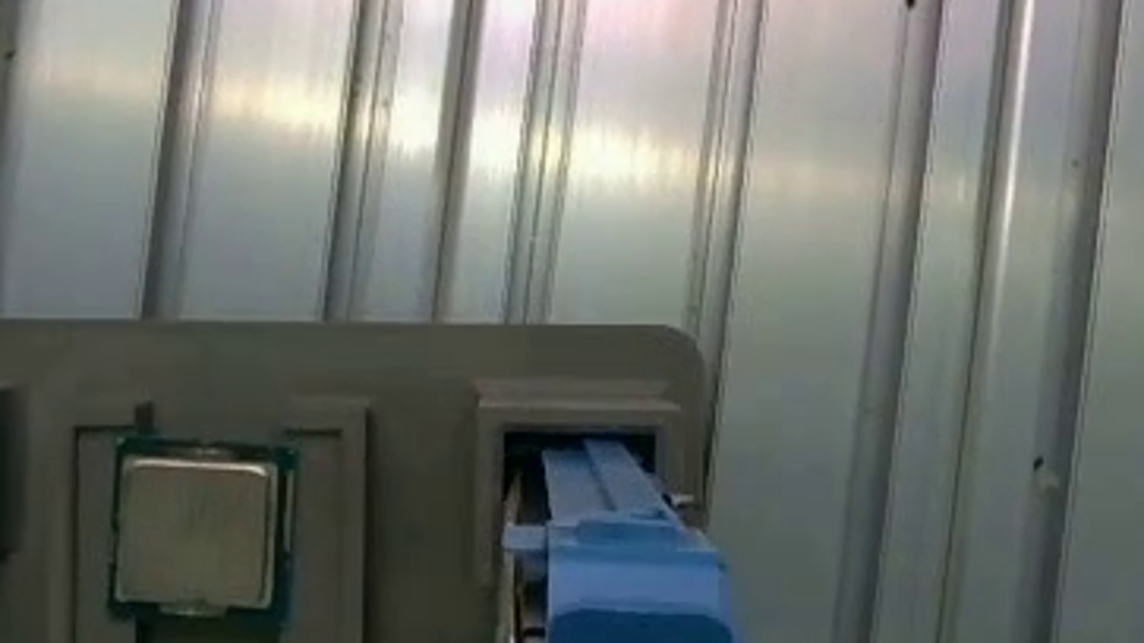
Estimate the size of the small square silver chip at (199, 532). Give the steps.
True span ≈ 3.3 cm
Opposite edges: (116, 530), (277, 535)
Span in pixels = √((277 - 116)² + (535 - 530)²) = 161 px
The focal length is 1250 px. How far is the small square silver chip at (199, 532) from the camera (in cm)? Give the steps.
Distance from the camera = focal length · true span / span in pixels = 1250 · 3.3 / 161 = 25.6 cm
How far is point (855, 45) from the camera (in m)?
0.28
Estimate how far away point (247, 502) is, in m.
0.25
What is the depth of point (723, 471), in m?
0.27
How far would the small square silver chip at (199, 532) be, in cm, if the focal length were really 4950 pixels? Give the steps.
Distance from the camera = focal length · true span / span in pixels = 4950 · 3.3 / 161 = 101.5 cm
